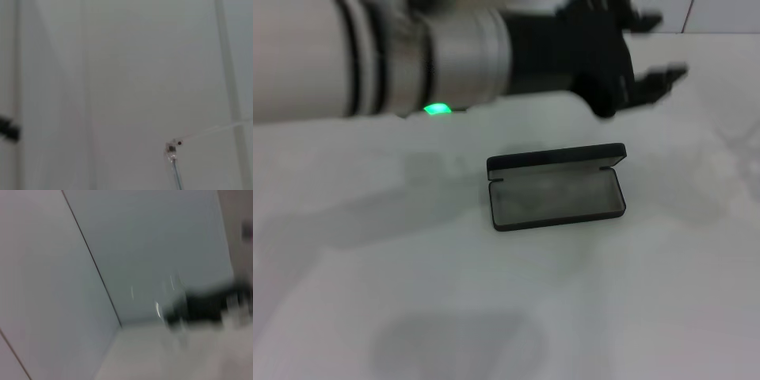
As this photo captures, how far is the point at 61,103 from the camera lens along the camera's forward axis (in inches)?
24.01

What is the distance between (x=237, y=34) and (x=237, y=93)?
0.347ft

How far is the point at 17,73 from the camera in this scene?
728 millimetres

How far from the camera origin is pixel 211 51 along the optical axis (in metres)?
0.451

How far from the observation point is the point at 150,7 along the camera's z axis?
54.9 cm

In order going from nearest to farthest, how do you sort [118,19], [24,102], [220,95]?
[220,95], [118,19], [24,102]

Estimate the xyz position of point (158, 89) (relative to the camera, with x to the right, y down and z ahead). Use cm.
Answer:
(6.2, -1.3, 50.4)

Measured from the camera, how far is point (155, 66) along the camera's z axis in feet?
1.696

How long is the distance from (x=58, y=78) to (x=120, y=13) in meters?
0.229

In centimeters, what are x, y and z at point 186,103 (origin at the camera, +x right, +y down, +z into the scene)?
(11.1, 1.6, 46.7)

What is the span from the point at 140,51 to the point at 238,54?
0.206 metres

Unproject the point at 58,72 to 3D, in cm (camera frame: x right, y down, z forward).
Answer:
(-18.4, -6.2, 63.1)

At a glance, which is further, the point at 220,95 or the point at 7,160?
the point at 7,160

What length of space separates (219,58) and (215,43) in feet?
0.100

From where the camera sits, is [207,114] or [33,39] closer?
[207,114]

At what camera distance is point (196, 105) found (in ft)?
1.493

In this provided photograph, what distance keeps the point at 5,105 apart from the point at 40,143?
0.661ft

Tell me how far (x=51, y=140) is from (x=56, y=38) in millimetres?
272

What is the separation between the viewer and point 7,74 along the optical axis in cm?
75.2

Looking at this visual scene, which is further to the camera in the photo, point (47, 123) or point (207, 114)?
point (47, 123)

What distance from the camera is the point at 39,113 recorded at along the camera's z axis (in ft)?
2.127

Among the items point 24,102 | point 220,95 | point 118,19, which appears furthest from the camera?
point 24,102

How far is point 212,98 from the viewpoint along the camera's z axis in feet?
1.438
